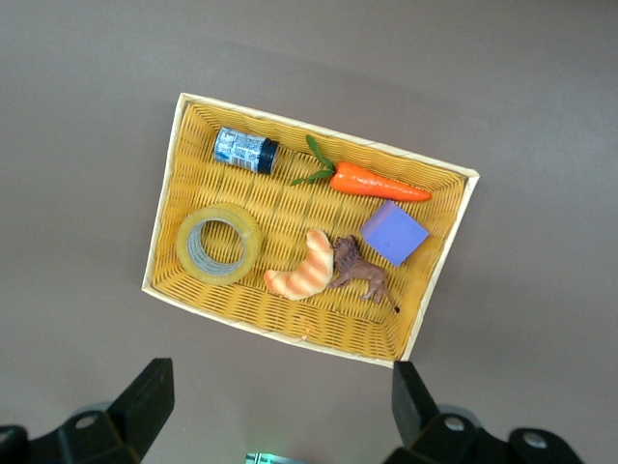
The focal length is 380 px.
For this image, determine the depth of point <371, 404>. 23.9 in
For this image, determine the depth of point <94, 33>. 20.3 in
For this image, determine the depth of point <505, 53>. 19.5 in
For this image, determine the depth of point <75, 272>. 23.1 in
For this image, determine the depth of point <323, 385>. 23.8 in
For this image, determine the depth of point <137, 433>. 4.7 in
